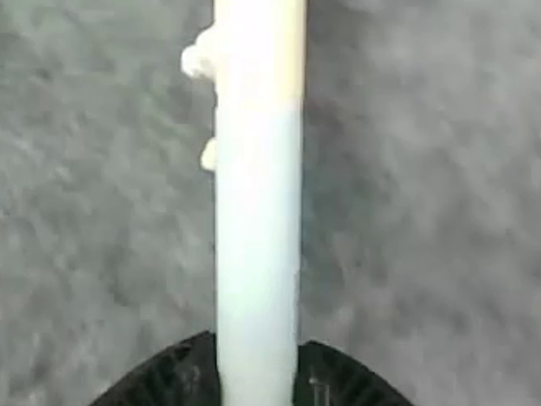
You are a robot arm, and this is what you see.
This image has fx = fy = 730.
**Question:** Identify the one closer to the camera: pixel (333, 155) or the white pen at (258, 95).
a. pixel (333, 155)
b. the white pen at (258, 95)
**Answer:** b

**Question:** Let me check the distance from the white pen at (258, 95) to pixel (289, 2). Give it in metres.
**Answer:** 0.013m

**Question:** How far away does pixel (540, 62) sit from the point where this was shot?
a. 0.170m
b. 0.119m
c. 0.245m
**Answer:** b

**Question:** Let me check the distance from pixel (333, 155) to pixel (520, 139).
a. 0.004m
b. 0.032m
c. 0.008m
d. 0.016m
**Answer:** b

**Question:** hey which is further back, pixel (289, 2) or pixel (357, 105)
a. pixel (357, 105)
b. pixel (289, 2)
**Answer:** a

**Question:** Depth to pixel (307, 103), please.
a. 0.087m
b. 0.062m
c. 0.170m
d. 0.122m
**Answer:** d

